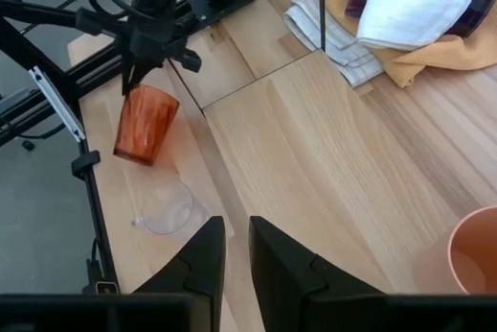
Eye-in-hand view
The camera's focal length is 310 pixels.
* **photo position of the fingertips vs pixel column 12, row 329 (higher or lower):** higher
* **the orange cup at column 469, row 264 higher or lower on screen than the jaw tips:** lower
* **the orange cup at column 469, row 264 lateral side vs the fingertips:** right
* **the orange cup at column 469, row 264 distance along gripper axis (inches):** 7
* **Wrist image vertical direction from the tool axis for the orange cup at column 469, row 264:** down
